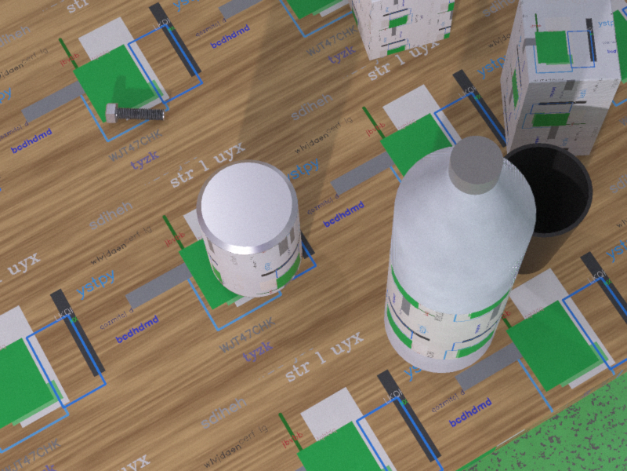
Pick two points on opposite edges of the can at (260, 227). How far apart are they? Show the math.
Actual size: about 7.2 cm
Edge pixels: (201, 233), (300, 224)
Size in the image = sqrt((300 - 201)^2 + (233 - 224)^2) = 99 px
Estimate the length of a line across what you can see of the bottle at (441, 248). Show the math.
Actual size: about 8.7 cm
Edge pixels: (392, 230), (515, 276)
Size in the image = sqrt((515 - 392)^2 + (276 - 230)^2) = 131 px
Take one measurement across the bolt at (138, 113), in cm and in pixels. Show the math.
Actual size: about 4.9 cm
Edge pixels: (105, 113), (164, 113)
Size in the image = 164 - 105 = 59 px
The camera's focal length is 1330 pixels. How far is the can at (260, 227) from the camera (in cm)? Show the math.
Distance from the camera = focal length * actual size / size in the image = 1330 * 7.2 / 99 = 96.7 cm
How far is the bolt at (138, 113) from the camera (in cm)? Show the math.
Distance from the camera = focal length * actual size / size in the image = 1330 * 4.9 / 59 = 110.5 cm
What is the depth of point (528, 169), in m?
1.00
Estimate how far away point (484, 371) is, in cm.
103.0
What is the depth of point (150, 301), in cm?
105.6
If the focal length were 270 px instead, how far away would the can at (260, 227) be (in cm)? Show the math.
Distance from the camera = focal length * actual size / size in the image = 270 * 7.2 / 99 = 19.6 cm
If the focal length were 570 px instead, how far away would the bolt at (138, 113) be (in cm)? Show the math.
Distance from the camera = focal length * actual size / size in the image = 570 * 4.9 / 59 = 47.3 cm
